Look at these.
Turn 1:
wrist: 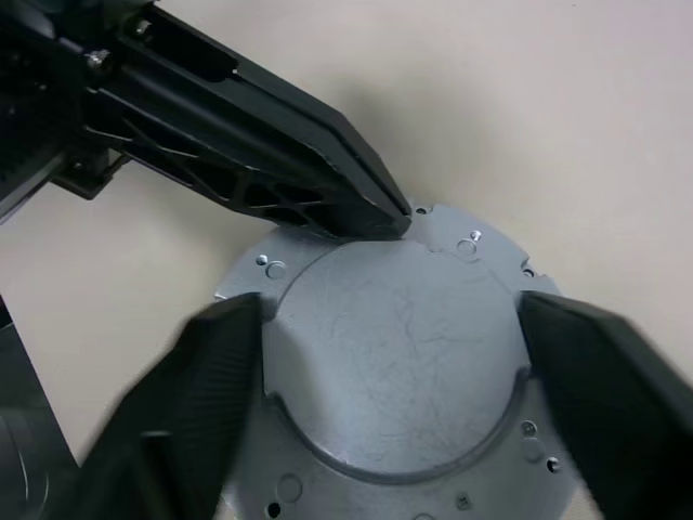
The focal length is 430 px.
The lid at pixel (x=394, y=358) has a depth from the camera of 3.6 inches.
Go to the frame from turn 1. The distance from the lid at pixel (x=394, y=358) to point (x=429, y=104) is 5.1 inches.
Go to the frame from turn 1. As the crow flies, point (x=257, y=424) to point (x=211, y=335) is 1.0 inches.
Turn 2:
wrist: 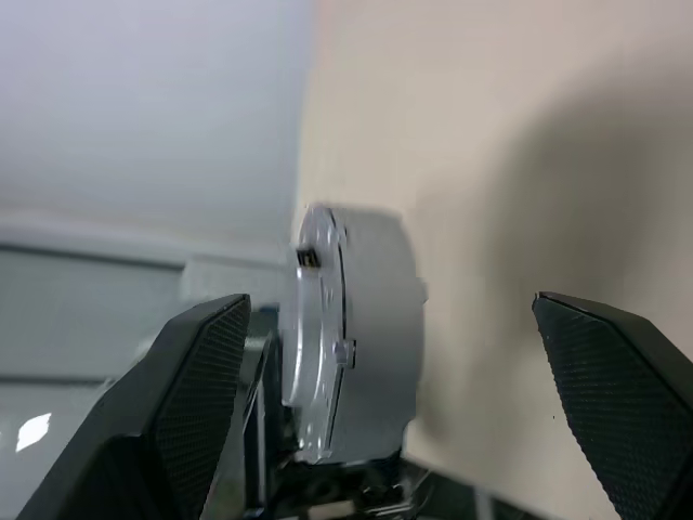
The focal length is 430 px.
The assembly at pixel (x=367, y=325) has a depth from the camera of 4.0 inches.
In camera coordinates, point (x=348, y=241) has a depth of 4.1 inches.
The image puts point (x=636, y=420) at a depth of 2.6 inches.
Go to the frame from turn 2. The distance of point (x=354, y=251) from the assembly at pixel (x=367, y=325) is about 0.7 inches.
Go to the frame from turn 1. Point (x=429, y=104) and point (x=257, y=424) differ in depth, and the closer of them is point (x=257, y=424).
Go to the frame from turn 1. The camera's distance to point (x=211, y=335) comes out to 2.9 inches.
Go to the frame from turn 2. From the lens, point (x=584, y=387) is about 3.2 inches away.
